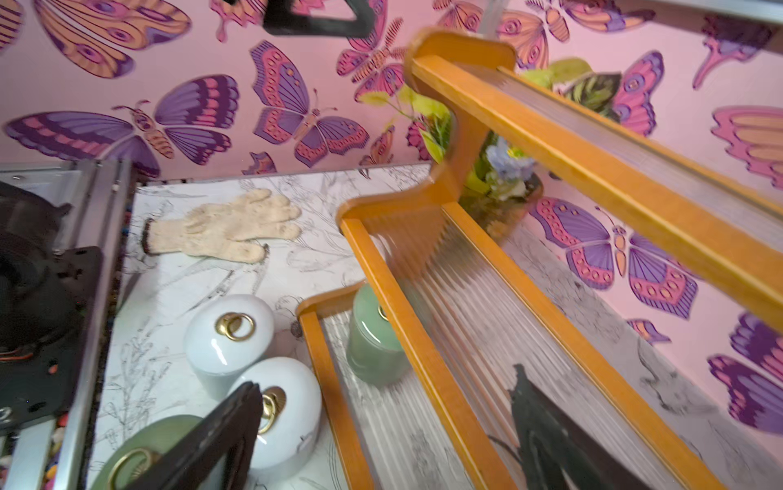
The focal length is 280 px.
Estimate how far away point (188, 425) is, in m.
0.199
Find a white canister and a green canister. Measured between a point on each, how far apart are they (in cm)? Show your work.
White canister: pixel (229, 332), depth ≈ 23.9 cm
Green canister: pixel (379, 363), depth ≈ 26.7 cm
Offset in the image plane ≈ 13.4 cm
Depth offset = 26.7 − 23.9 = 2.8 cm
Total distance = √(offset in the image plane² + depth offset²) = √(13.4² + 2.8²) = 13.7 cm
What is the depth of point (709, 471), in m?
0.173
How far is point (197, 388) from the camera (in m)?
0.286
